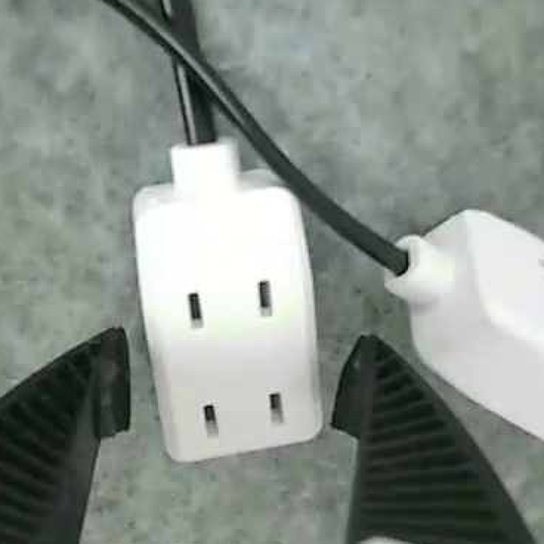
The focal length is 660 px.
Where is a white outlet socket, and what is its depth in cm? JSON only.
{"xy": [229, 320], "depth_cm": 11.6}
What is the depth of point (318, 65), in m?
0.122
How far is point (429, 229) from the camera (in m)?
0.137
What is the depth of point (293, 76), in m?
0.122
